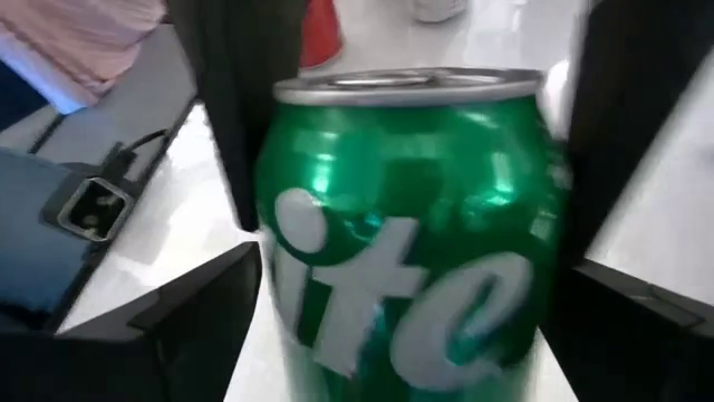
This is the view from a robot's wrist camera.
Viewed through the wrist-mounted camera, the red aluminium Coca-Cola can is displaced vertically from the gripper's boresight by 8.6 cm up.
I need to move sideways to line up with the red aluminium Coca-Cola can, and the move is 4.4 cm to the left.
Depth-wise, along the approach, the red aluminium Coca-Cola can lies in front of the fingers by 28.5 cm.
